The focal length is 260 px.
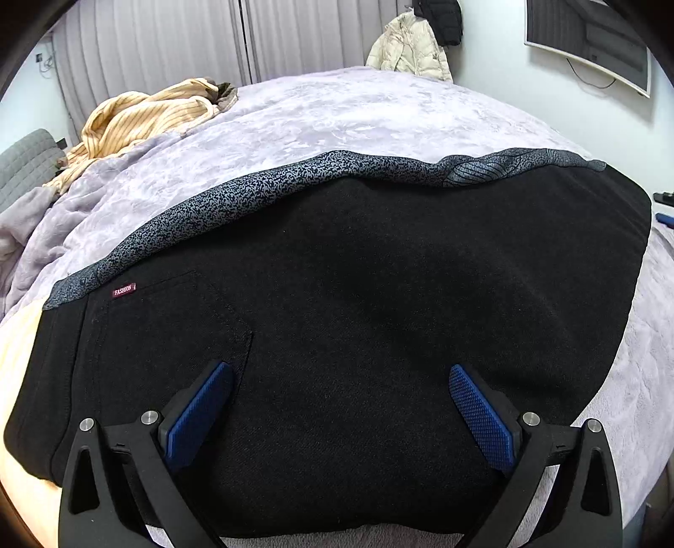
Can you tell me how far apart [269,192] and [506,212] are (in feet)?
0.53

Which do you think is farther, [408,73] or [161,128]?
[408,73]

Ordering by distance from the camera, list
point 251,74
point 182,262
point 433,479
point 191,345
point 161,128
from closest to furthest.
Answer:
point 433,479
point 191,345
point 182,262
point 161,128
point 251,74

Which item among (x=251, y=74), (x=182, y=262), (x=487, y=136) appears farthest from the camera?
(x=251, y=74)

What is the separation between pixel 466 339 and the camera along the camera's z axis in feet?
0.35

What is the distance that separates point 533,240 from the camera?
137 millimetres

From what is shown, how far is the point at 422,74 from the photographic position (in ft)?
3.97

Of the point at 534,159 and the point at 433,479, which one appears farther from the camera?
the point at 534,159

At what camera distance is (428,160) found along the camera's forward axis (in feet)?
0.76

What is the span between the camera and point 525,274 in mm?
124

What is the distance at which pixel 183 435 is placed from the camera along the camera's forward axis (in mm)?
63

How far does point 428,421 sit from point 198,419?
0.286 ft

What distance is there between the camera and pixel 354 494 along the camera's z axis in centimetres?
7.4

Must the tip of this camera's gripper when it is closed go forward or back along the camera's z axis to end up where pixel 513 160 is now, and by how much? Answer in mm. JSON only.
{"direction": "forward", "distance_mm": 50}

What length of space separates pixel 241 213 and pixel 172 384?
0.338ft

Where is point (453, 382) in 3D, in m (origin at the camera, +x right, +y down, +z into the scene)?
(0.048, 0.039, 0.096)

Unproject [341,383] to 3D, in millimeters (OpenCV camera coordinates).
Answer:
(1, 39, 101)

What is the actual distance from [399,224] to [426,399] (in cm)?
9.1

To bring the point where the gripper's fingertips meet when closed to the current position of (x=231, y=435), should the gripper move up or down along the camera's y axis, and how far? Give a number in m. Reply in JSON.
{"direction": "down", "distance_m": 0.025}

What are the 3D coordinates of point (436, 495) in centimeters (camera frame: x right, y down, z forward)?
(3.7, 7.8, 7.0)

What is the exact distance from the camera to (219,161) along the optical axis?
29.3 cm

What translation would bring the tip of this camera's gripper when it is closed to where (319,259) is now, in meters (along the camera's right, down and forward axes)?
(-0.010, -0.049, 0.001)

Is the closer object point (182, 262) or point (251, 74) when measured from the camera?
point (182, 262)

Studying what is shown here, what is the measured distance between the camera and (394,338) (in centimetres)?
11.1

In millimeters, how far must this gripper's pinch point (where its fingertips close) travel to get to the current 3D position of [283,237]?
72

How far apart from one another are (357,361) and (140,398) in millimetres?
110

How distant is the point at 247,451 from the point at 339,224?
0.12 m
